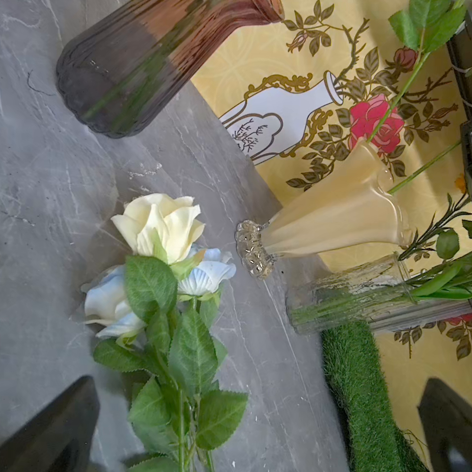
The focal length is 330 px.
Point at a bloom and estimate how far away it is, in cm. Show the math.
Pixel: (158, 219)
Endpoints: (131, 248), (193, 205)
Size in pixels = √((193 − 131)² + (248 − 205)²) = 75 px
Real size ≈ 6.1 cm
Depth = focal length × real size / size in pixels = 330 × 6.1 / 75 = 26.8 cm
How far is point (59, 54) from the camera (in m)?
0.344
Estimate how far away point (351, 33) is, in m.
0.537
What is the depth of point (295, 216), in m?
0.463
